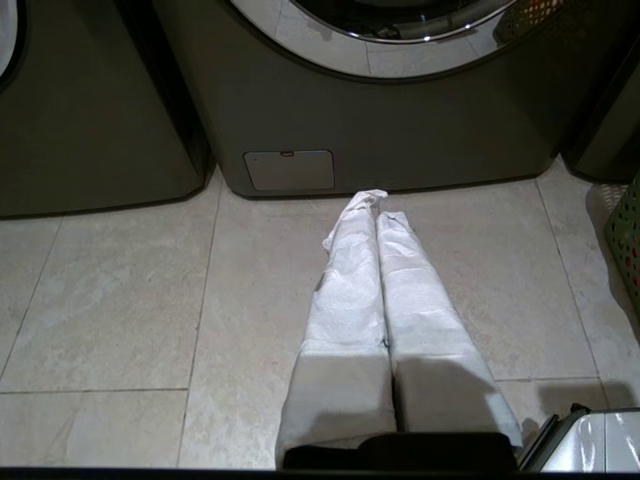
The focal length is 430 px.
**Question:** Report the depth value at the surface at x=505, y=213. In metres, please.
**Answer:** 0.848 metres

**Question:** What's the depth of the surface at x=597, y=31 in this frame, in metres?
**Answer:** 0.597 metres

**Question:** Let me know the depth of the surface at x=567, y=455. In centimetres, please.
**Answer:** 40.0 centimetres

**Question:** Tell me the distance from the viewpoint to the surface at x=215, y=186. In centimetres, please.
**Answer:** 93.7 centimetres

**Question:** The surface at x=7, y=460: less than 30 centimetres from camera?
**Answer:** nope

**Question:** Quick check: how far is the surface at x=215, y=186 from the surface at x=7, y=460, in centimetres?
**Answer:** 59.1 centimetres

